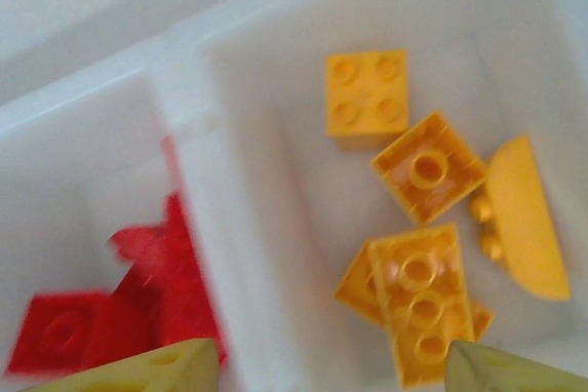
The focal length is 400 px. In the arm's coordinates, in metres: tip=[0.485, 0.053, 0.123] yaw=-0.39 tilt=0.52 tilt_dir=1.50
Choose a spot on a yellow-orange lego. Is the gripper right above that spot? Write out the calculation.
Yellow-orange lego: at (429, 169)
Where the gripper would land: (366, 297)
Error right in the image ~ 0.025 m
Error up in the image ~ 0.051 m
Image right, in the arm's axes = (cos(yaw), sin(yaw)) = (cos(-0.39), sin(-0.39)) = (0.925, -0.380)
Image up, in the arm's axes = (-sin(yaw), cos(yaw)) = (0.380, 0.925)
Move = error right * image right + error up * image up = 0.025 * (0.925, -0.380) + 0.051 * (0.380, 0.925) = (0.043, 0.038) m
Target = tip + move = (0.485, 0.053) + (0.043, 0.038) = (0.528, 0.091) m
Length of the move = sqrt(0.043**2 + 0.038**2) = 0.057 m
Lined up (within 0.02 m)? 0.057 >= 0.02, so no
